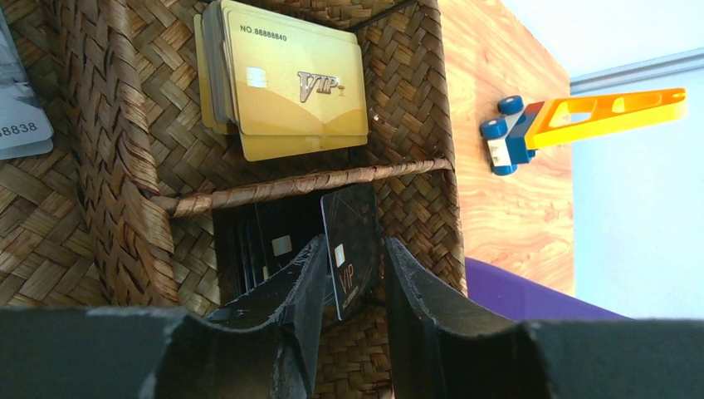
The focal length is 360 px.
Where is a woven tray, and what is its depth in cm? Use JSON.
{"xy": [138, 87], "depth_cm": 8.6}
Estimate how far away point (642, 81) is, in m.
0.664
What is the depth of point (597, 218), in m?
0.708
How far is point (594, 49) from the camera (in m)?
0.604
